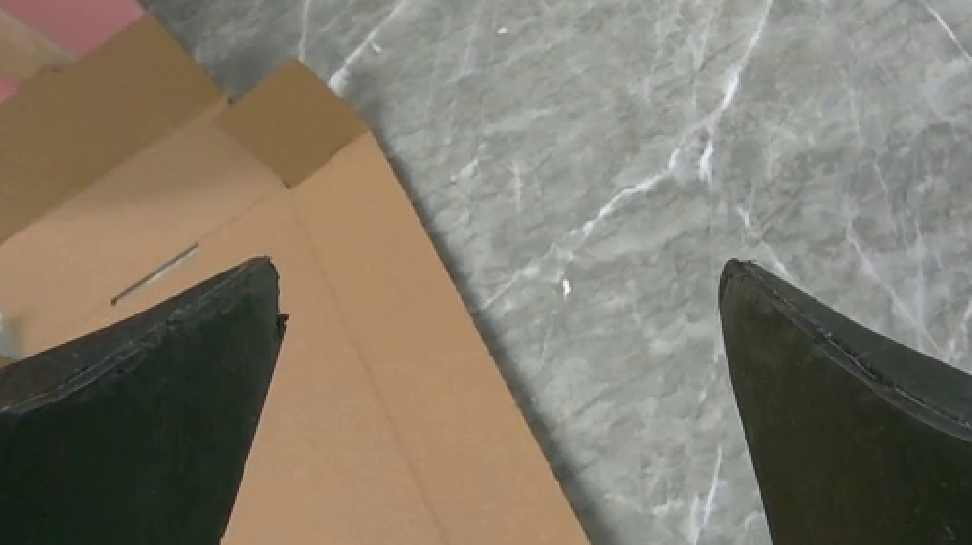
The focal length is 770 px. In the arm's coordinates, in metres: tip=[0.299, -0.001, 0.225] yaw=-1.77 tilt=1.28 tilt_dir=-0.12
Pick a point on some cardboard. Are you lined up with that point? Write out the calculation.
Cardboard: at (403, 524)
Going straight down, the gripper lands at: (648, 404)
Gap right in the picture ≈ -0.114 m
Gap up in the picture ≈ -0.051 m
Picture right, in the arm's axes = (cos(yaw), sin(yaw)) = (cos(-1.77), sin(-1.77)) = (-0.198, -0.980)
Picture up, in the arm's axes = (-sin(yaw), cos(yaw)) = (0.980, -0.198)
Move = gap right * picture right + gap up * picture up = -0.114 * (-0.198, -0.980) + (-0.051) * (0.980, -0.198) = (-0.027, 0.122) m
New position = tip + move = (0.299, -0.001) + (-0.027, 0.122) = (0.272, 0.121) m
Length of the move = sqrt((-0.027)^2 + 0.122^2) = 0.125 m
Lined up (within 0.02 m)? 0.125 >= 0.02, so no
